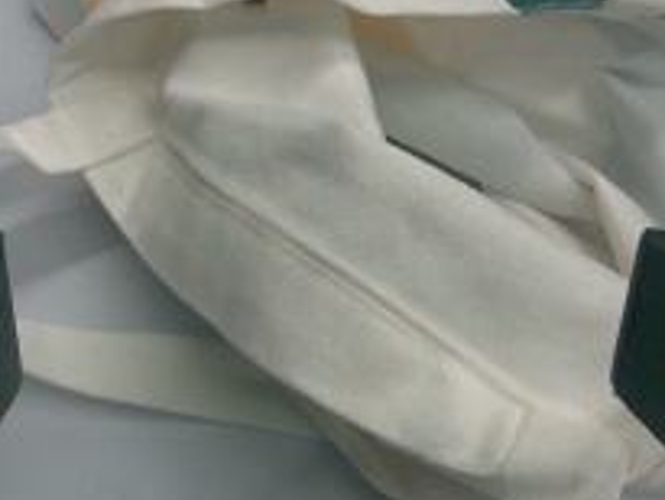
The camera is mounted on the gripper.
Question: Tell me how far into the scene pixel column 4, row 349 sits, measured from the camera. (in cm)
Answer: I'd estimate 8.9 cm.

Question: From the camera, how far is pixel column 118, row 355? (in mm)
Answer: Pixel column 118, row 355 sits about 216 mm away.

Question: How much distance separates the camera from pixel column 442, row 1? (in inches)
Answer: About 9.0 in from the camera.

